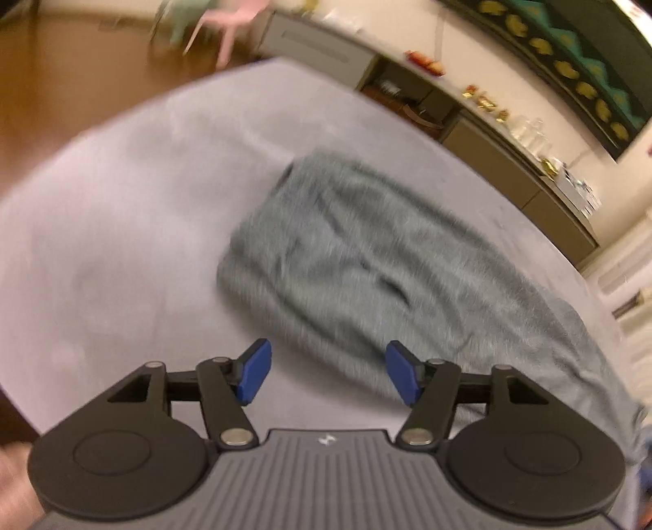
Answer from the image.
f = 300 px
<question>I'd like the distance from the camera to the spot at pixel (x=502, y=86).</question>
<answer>Approximately 1244 mm.</answer>
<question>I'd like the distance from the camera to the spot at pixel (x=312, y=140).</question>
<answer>Approximately 333 mm.</answer>
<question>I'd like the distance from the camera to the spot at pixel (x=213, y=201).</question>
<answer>Approximately 227 mm.</answer>
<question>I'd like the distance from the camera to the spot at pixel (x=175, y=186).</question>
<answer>Approximately 218 mm.</answer>
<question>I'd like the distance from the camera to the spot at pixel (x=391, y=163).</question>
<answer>Approximately 382 mm.</answer>
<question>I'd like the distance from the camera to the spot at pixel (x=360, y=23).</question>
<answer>Approximately 1249 mm.</answer>
